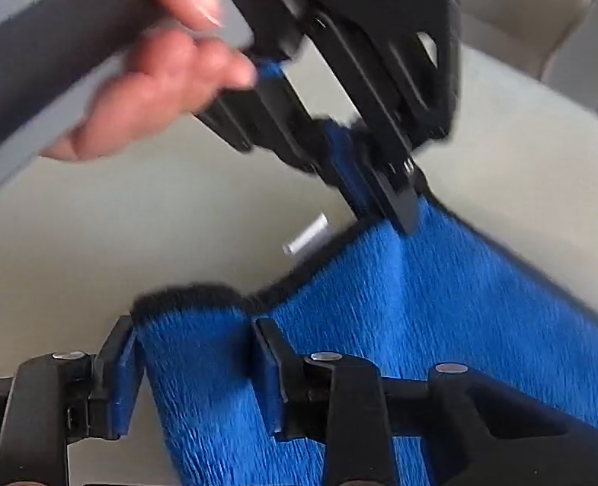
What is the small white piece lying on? It is lying on the pale tabletop, next to the cloth.
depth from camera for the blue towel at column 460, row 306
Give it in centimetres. 21.2 centimeters
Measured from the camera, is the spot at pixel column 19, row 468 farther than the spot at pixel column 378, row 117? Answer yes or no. no
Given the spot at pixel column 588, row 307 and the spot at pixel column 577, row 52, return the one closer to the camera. the spot at pixel column 588, row 307
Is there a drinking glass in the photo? No, there is no drinking glass in view.
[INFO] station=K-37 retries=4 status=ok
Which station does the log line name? K-37
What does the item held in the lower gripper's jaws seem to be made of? It seems to be made of a soft, fuzzy fabric.
